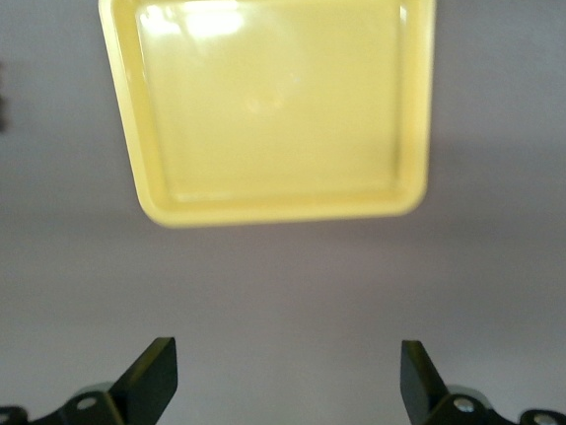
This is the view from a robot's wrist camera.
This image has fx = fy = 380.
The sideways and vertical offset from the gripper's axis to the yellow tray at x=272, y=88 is 0.038 m to the left and 0.163 m up.
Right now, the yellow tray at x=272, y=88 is 0.332 m from the gripper tips.
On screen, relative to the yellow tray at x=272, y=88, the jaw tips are lower.
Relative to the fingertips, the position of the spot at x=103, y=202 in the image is higher.
